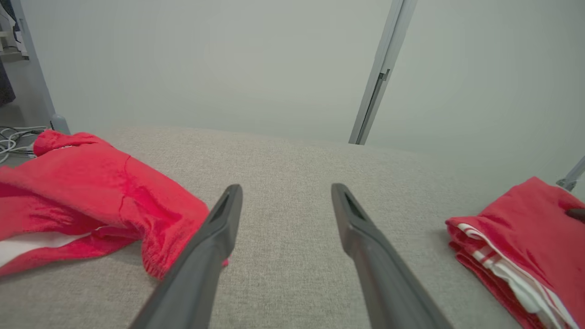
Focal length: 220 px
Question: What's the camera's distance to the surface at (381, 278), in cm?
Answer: 6.3 centimeters

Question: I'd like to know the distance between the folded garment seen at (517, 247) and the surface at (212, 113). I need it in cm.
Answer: 75.9 centimeters

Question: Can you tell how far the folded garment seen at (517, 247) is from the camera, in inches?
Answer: 8.3 inches

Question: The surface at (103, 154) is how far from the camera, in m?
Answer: 0.240 meters

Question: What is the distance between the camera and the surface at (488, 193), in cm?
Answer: 37.3 centimeters

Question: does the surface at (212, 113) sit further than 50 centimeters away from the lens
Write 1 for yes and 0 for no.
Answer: 1

